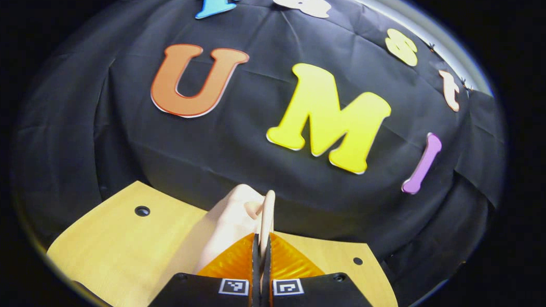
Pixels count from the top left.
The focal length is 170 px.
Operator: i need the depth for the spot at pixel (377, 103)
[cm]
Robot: Looking through the camera, the spot at pixel (377, 103) is about 41.8 cm away.
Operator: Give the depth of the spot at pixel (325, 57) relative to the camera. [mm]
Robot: The spot at pixel (325, 57) is at a depth of 391 mm.
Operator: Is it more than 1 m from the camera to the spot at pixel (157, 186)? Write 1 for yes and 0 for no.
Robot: 0
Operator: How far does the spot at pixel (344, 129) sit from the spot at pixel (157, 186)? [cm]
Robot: Measured point to point, the spot at pixel (157, 186) and the spot at pixel (344, 129) are 66.1 cm apart.
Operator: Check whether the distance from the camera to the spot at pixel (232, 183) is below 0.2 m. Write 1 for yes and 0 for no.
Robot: 0
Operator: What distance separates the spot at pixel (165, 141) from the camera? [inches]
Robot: The distance from the camera to the spot at pixel (165, 141) is 17.3 in.
